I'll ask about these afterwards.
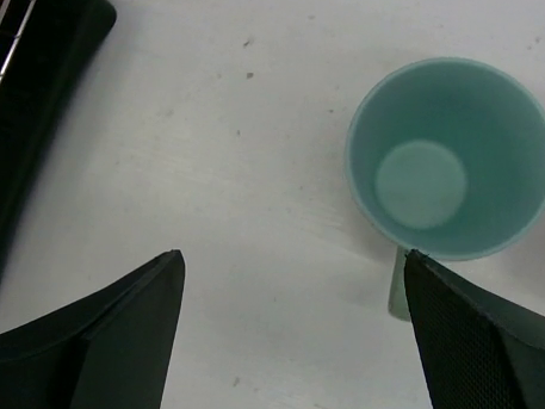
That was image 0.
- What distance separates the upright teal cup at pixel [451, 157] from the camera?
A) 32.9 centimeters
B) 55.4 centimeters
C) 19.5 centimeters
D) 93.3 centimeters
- A
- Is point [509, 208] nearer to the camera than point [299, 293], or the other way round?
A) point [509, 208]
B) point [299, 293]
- A
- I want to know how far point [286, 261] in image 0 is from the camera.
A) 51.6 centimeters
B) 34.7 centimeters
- B
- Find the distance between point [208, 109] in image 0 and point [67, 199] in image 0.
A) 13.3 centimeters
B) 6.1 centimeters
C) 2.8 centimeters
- A
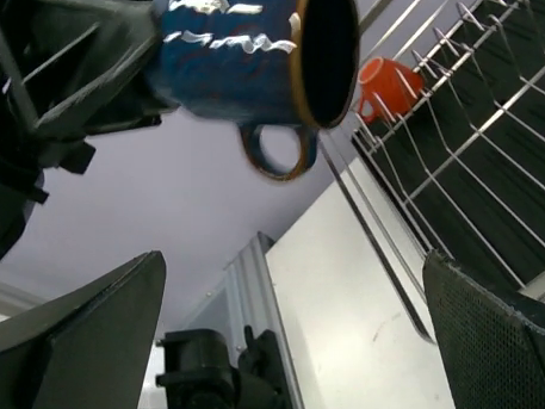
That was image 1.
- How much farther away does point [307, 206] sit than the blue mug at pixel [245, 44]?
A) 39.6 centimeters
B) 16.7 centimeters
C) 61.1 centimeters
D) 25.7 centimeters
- C
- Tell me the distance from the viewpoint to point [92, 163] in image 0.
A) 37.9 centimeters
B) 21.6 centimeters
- A
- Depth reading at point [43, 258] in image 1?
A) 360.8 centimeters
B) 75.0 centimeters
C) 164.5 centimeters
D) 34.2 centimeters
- B
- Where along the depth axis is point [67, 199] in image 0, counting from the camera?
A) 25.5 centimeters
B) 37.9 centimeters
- B
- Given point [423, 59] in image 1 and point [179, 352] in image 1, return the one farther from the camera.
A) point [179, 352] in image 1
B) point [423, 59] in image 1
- B
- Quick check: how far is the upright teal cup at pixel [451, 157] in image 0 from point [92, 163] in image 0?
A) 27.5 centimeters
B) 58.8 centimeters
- A
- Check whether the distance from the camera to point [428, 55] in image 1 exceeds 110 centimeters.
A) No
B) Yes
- A
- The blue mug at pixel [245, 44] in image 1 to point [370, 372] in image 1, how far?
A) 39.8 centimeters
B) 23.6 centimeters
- A
